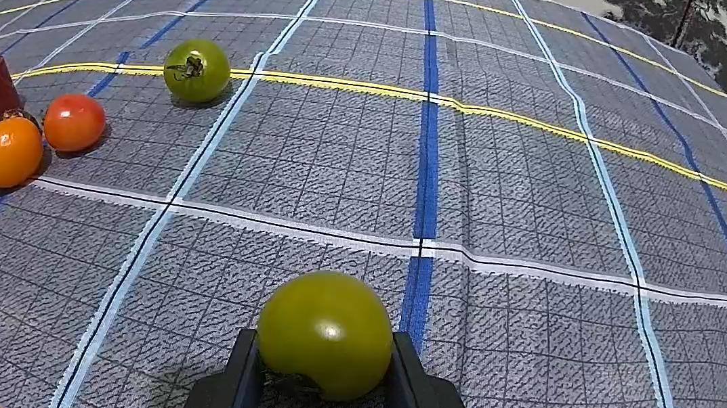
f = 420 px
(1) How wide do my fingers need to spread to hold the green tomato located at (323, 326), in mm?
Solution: 36 mm
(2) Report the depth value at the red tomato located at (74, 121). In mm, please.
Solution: 176 mm
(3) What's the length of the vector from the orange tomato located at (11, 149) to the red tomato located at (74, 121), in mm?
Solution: 37 mm
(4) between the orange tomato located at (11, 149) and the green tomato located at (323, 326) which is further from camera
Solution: The orange tomato
